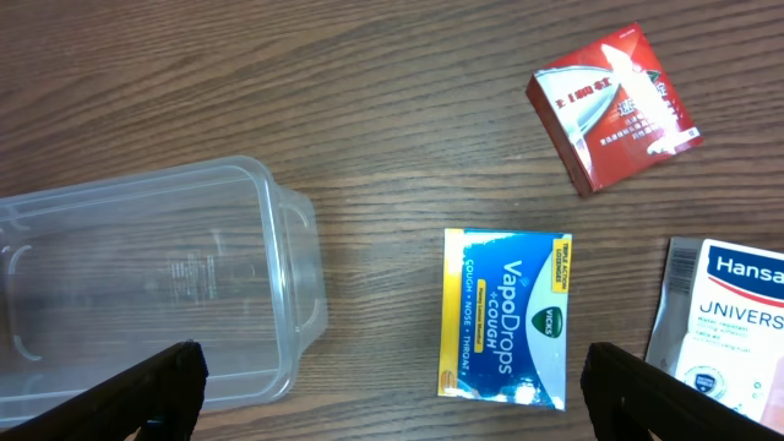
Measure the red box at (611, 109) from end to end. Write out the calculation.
True size ≈ 8.7 cm
Edge pixels: (579, 49), (643, 170)
Apparent size = √((643 − 579)² + (170 − 49)²) = 137 px
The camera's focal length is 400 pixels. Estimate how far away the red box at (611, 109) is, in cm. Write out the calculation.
Distance = focal length × true size ÷ apparent size = 400 × 8.7 ÷ 137 = 25.4 cm
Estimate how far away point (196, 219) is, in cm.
32.7
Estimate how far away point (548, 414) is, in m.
0.28
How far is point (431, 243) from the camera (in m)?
0.30
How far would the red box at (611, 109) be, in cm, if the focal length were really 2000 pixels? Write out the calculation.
Distance = focal length × true size ÷ apparent size = 2000 × 8.7 ÷ 137 = 127.0 cm
